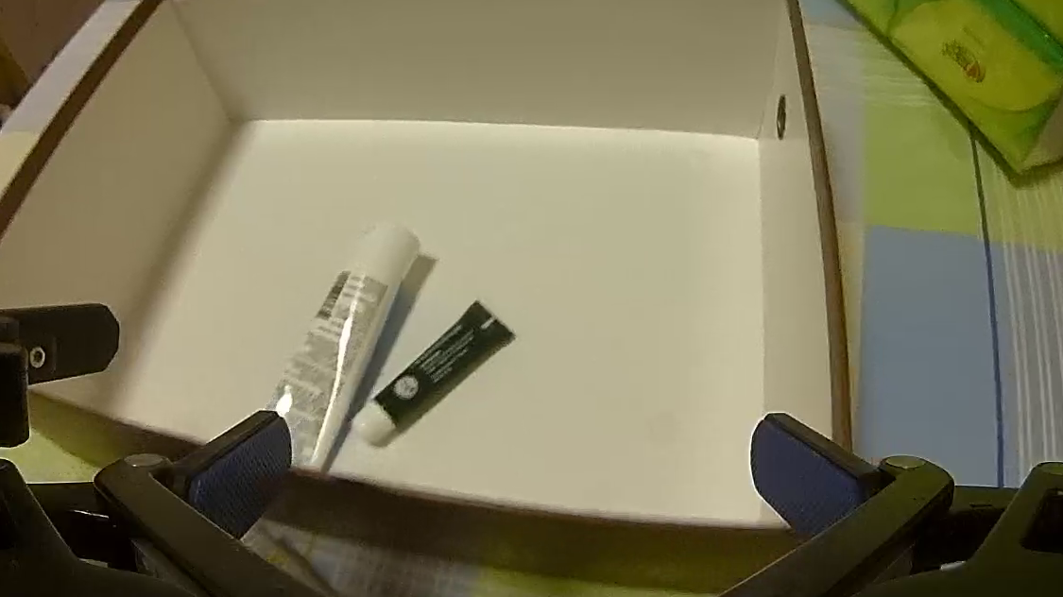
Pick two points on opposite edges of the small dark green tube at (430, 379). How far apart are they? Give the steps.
Actual size ≈ 8.2 cm
Edge pixels: (367, 439), (495, 318)
Size in pixels = √((495 - 367)² + (439 - 318)²) = 176 px
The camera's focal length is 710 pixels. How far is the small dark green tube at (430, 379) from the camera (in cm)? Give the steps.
Depth = focal length · actual size / size in pixels = 710 · 8.2 / 176 = 33.1 cm
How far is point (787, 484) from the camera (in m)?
0.11
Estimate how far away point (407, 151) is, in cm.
40.8
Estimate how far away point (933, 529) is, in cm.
7.5
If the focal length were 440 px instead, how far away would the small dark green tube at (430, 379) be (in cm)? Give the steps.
Depth = focal length · actual size / size in pixels = 440 · 8.2 / 176 = 20.5 cm
